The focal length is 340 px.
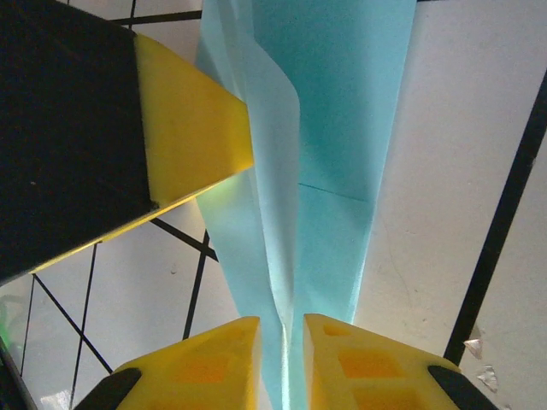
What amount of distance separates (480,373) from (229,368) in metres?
0.063

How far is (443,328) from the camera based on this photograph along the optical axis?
88mm

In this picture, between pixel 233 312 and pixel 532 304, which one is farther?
pixel 233 312

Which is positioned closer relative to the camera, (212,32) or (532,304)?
(532,304)

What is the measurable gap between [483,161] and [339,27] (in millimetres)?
61

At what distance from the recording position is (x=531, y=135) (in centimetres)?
7.7

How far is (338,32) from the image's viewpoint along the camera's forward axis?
108 mm

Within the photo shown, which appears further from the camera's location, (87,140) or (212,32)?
(212,32)

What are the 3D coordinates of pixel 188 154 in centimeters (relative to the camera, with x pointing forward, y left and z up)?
(7.1, 1.8, 1.1)

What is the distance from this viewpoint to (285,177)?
0.380 ft

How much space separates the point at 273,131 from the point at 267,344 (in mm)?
77

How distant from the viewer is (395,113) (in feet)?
0.318

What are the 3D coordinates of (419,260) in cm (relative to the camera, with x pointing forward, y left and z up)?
(9.2, -4.0, -1.4)

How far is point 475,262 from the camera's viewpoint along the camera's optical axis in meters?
0.084

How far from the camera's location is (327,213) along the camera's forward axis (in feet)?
0.353

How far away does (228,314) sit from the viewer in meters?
0.138

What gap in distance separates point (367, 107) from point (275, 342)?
86 millimetres

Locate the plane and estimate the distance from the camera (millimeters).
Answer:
(342, 128), 106 millimeters
